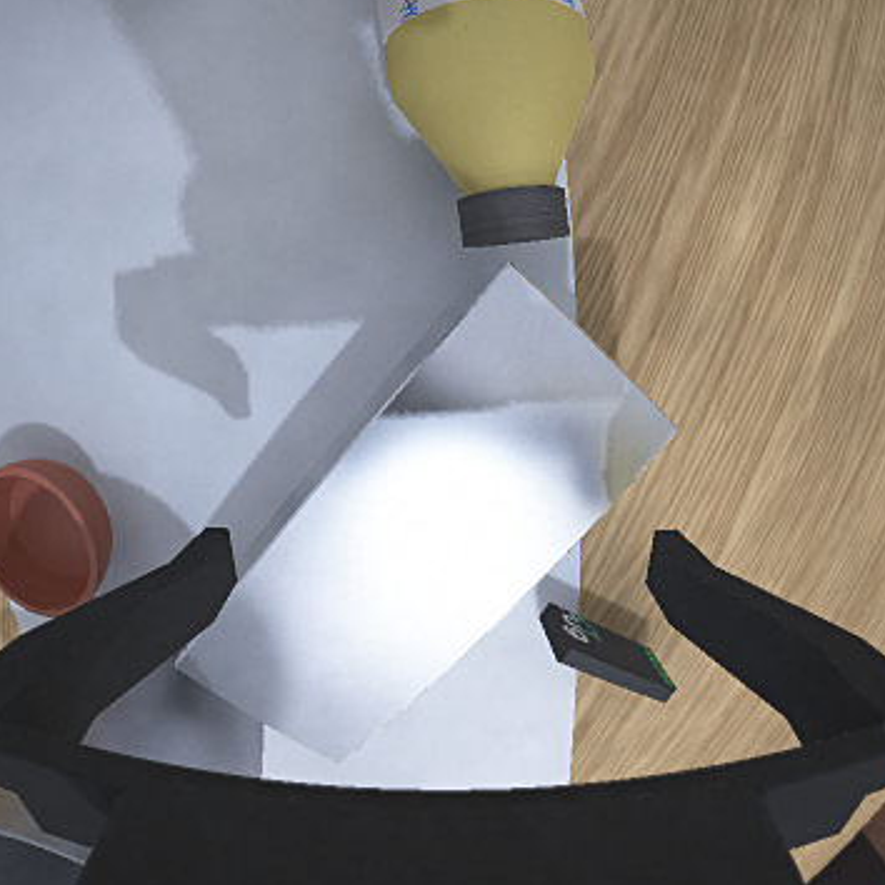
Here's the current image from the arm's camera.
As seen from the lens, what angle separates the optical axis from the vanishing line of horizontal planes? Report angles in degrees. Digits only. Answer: 74
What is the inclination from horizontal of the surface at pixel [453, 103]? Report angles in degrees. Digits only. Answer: 47
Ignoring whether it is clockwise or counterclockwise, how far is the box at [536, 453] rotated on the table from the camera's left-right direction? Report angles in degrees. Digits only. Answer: 49
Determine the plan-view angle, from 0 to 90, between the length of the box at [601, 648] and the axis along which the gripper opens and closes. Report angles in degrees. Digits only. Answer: 31
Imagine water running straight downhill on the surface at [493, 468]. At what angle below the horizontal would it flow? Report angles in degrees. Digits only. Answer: 0
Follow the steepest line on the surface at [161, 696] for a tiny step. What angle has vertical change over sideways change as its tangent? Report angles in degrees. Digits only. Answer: 85
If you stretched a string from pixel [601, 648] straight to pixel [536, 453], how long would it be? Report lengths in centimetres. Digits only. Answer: 9
